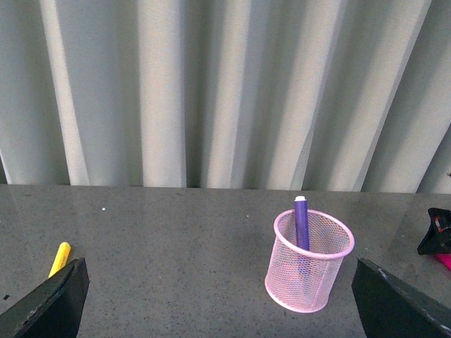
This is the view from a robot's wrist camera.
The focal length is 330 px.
> How wide does the hand have to open to take the pink cup at [311, 262] in mm? Reply in plain English.
To fit around the pink cup at [311, 262], the fingers should spread 76 millimetres.
> Is it the yellow marker at [59, 258] or the pink cup at [311, 262] that's closer to the camera? Reply in plain English.
The nearer to the camera, of the yellow marker at [59, 258] and the pink cup at [311, 262], is the pink cup.
> I'd like the real length of the pink cup at [311, 262], please. I need it in mm. Reply in plain English.
At full length, the pink cup at [311, 262] measures close to 125 millimetres.
